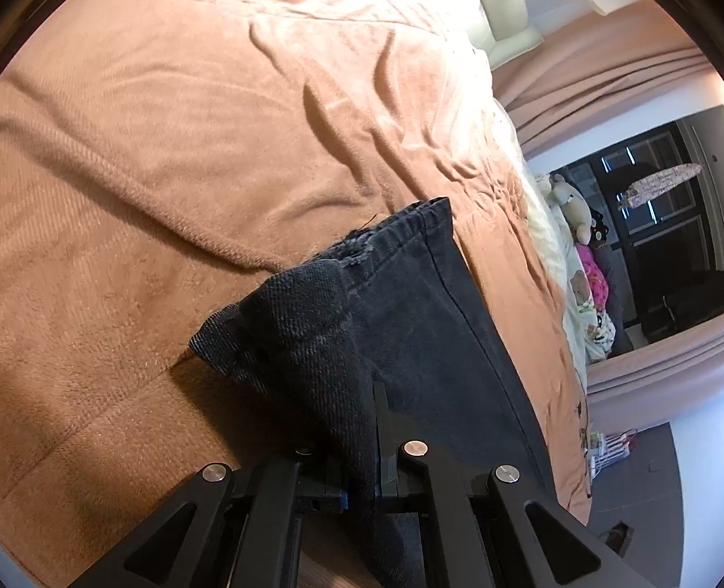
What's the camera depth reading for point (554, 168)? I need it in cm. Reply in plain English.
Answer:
The range from the camera to point (554, 168) is 109.5 cm.
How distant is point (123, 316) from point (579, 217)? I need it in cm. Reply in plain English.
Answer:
The vector from point (579, 217) to point (123, 316) has a length of 157.7 cm.
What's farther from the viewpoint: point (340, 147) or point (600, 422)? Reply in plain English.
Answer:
Depth comparison of point (340, 147) and point (600, 422): the farther is point (600, 422).
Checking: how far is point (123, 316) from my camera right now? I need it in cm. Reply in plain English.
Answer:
From the viewpoint of this photo, point (123, 316) is 6.3 cm away.
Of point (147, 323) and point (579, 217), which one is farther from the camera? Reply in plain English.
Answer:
Ranking point (579, 217) and point (147, 323) by depth, the farther comes out as point (579, 217).
